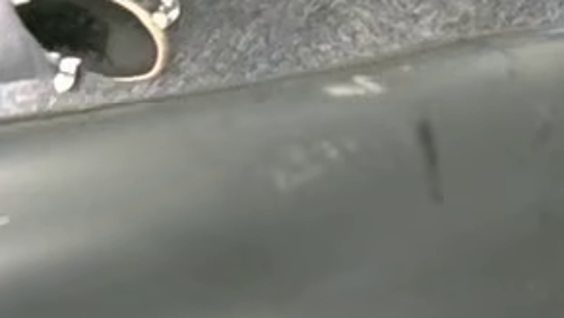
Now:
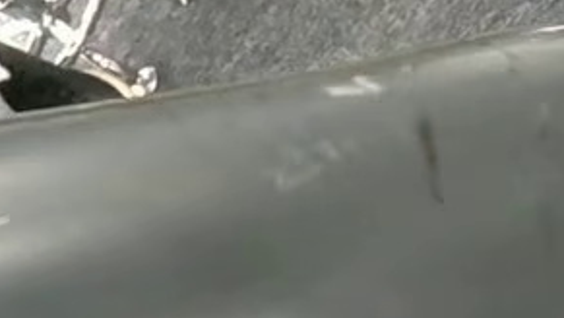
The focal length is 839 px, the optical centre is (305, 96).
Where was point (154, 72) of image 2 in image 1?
[176, 0]
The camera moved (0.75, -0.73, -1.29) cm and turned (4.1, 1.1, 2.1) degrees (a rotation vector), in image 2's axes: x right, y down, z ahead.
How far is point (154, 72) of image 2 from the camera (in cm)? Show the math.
Match in image 1: (176, 0)
Lens distortion: small
With the camera's turn undone = (176, 0) rotated by (-4.1, -1.1, -2.1) degrees = (158, 65)
Shift in y = 65 - 72 = -7 px, too small to triangulate
Depth ≈ 94.0 cm
